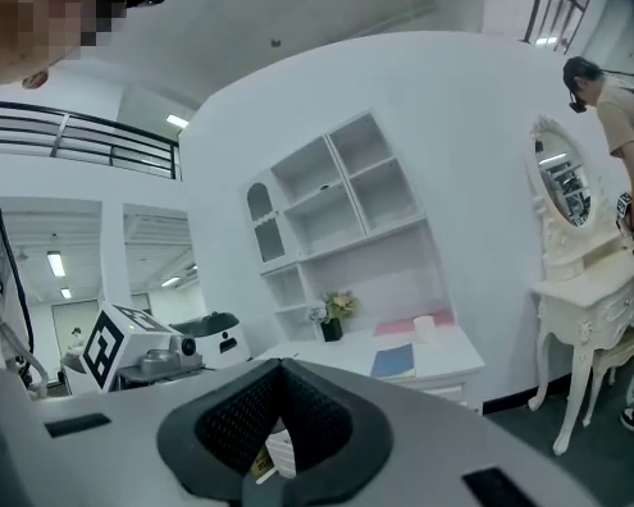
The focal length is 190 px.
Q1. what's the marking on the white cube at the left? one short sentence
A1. It has a black-and-white square fiducial-style pattern on it.

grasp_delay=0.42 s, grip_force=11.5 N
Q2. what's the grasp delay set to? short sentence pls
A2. The grasp delay is set to 0.42 s.

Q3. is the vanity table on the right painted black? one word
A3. No

Q4. Which one is less deep in the scene, the spot at pixel (x=195, y=257) or the point at pixel (x=392, y=361)?
A4. The point at pixel (x=392, y=361) is in front.

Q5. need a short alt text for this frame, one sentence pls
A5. A fisheye view over a gripper shows a white desk with shelves, a vanity table with a mirror, and people nearby in a white room.

Q6. Camera-to-spot at pixel (x=165, y=342) range?
A6. It's about 5.3 inches away.

